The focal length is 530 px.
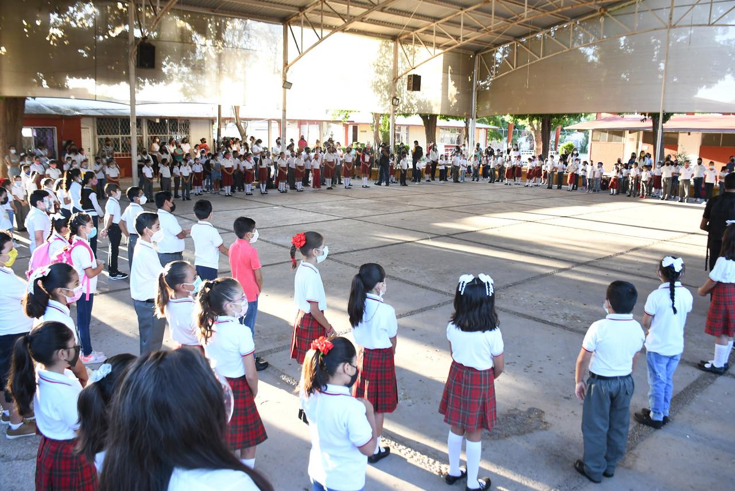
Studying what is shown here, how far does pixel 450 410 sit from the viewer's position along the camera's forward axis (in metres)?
3.04

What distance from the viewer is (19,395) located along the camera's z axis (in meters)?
2.38

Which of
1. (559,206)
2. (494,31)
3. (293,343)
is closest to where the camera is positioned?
(293,343)

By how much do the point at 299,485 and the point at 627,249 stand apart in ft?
27.6

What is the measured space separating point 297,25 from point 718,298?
1668 centimetres

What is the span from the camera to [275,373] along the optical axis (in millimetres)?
4434

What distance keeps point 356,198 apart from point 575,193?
28.1 ft

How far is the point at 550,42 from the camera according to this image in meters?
21.4

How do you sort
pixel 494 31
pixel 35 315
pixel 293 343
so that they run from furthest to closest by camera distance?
1. pixel 494 31
2. pixel 293 343
3. pixel 35 315

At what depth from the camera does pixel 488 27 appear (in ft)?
63.8

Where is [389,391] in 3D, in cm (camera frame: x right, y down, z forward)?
(14, 90, 328)

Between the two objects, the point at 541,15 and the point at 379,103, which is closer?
the point at 541,15

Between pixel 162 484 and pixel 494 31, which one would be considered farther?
pixel 494 31

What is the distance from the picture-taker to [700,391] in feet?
14.2

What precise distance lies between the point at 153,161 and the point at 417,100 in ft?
35.6

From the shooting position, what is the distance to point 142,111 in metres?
21.2

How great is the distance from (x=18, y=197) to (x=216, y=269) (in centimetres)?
643

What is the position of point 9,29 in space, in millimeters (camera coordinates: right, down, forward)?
(-8774, -5284, 13047)

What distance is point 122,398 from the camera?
47.5 inches

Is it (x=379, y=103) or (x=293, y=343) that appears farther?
(x=379, y=103)

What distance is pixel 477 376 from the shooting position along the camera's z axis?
2943 millimetres

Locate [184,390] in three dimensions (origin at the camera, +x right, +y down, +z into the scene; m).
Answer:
(-0.41, 0.33, 1.19)

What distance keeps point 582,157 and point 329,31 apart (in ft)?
97.1
